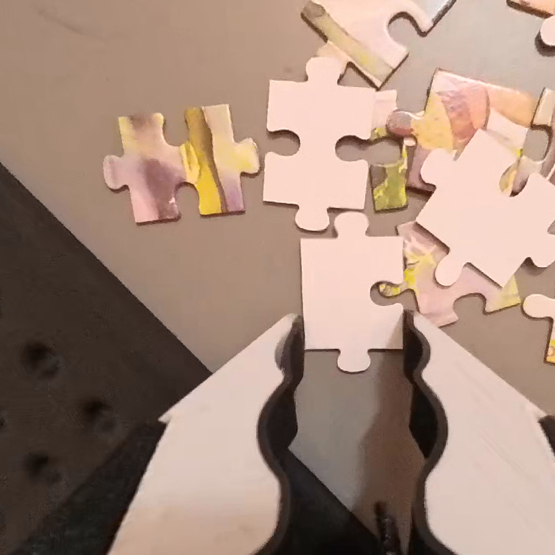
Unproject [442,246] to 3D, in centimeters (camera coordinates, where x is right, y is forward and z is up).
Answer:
(5.1, 14.8, 0.9)

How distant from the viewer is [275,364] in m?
0.11

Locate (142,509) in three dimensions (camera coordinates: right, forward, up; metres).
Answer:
(-0.020, 0.075, -0.036)

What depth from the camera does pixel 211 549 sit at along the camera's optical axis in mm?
66

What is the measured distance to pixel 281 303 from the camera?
158 millimetres

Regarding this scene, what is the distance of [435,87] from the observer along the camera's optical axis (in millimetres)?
151

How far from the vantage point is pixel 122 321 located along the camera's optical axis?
15.5cm

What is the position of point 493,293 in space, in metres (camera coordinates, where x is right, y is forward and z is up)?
(0.067, 0.145, -0.005)

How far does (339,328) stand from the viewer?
0.501 ft

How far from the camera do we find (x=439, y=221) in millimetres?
147

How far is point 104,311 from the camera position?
0.15m

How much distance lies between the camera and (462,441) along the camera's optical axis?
8.0 centimetres
